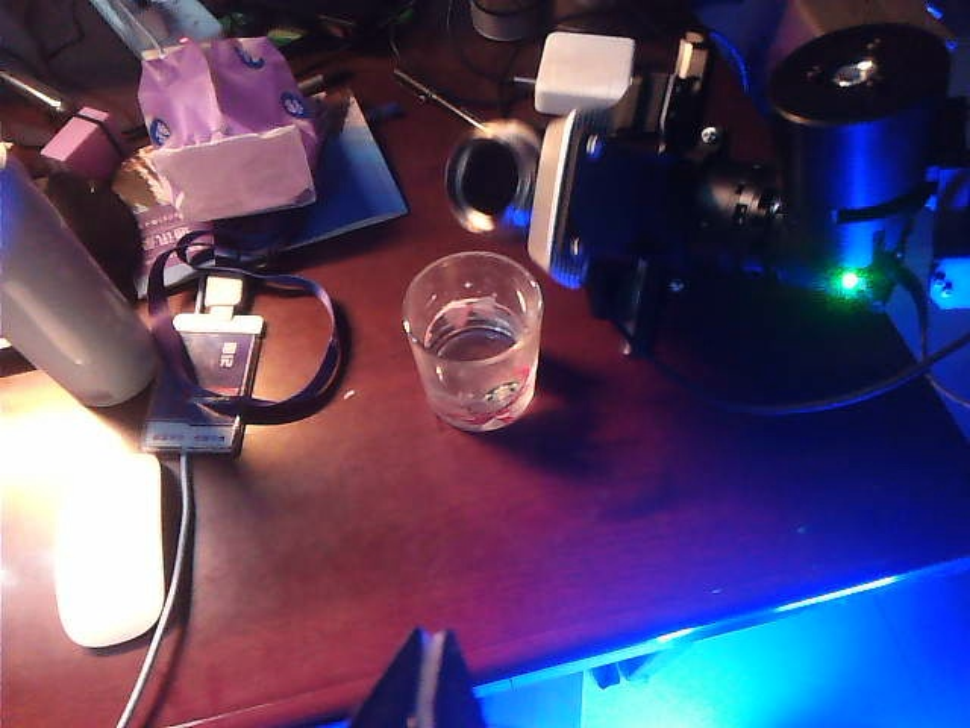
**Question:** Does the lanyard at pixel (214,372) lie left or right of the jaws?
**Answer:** Left

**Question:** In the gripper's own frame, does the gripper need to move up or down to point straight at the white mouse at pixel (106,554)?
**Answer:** Down

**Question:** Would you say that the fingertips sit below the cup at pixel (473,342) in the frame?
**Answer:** Yes

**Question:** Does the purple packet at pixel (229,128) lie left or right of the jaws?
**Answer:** Left

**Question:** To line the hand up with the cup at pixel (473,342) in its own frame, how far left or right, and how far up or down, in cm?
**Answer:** 1.0cm left; 12.3cm down

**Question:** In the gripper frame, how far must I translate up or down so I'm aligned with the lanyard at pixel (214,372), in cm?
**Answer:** 15.0cm down

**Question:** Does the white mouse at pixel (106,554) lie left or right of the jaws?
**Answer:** Left

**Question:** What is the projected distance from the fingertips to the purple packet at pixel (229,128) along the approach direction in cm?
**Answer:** 41.3cm

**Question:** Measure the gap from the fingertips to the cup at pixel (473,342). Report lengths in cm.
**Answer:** 35.4cm

